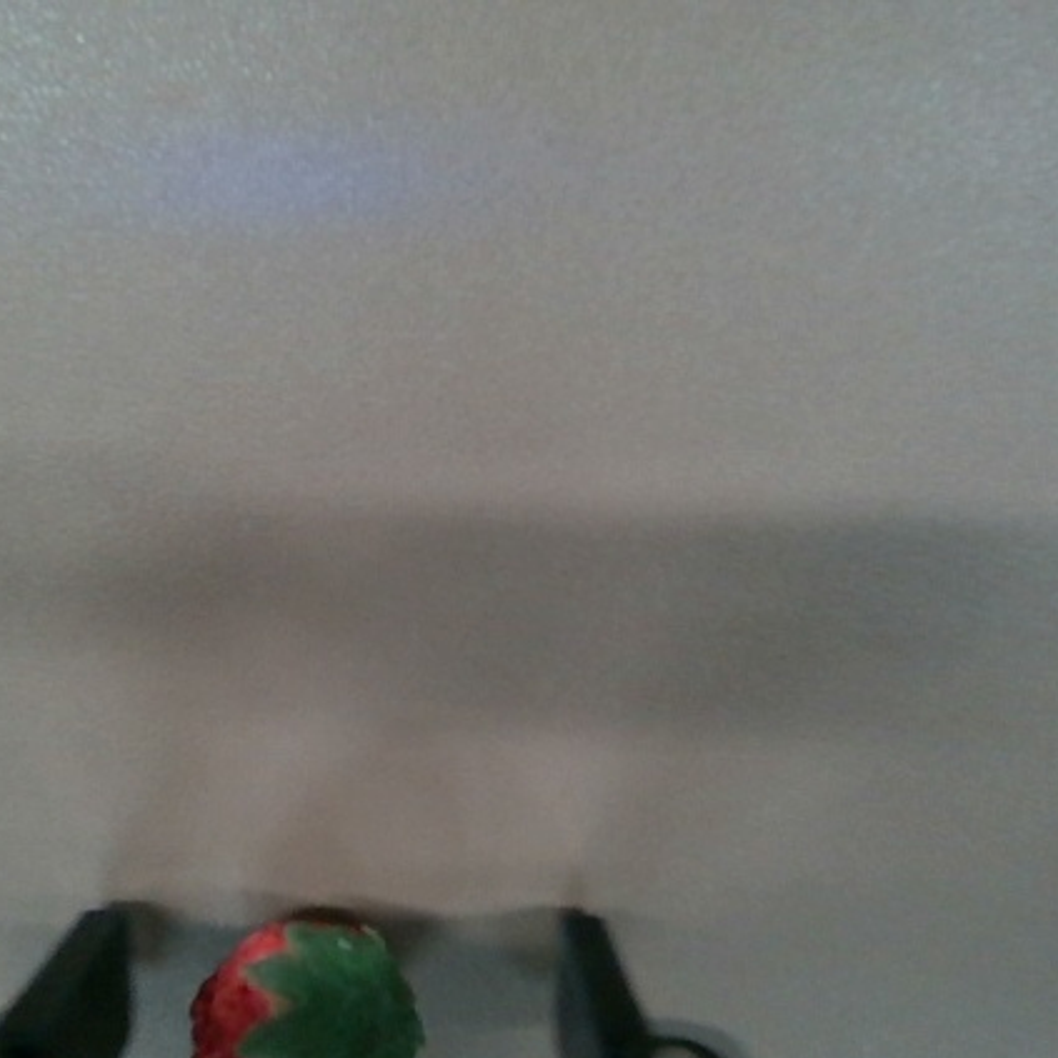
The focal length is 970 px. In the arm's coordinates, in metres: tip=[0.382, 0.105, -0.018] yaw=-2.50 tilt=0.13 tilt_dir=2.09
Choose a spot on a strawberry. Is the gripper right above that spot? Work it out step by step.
Strawberry: pixel (311, 1031)
Going straight down, the gripper lands at: (350, 956)
Gap right in the picture ≈ -0.003 m
Gap up in the picture ≈ 0.010 m (as if seen from straight overhead; perspective puts the point's pixel below the landing spot)
Picture right, in the arm's axes = (cos(yaw), sin(yaw)) = (cos(-2.50), sin(-2.50)) = (-0.801, -0.598)
Picture up, in the arm's axes = (-sin(yaw), cos(yaw)) = (0.598, -0.801)
Move = gap right × picture right + gap up × picture up = -0.003 × (-0.801, -0.598) + 0.010 × (0.598, -0.801) = (0.008, -0.006) m
Goal = tip + move = (0.382, 0.105) + (0.008, -0.006) = (0.390, 0.099) m
Distance to move = √(0.008² + (-0.006)²) = 0.010 m
Lined up (within 0.02 m)? 0.010 < 0.02, so yes
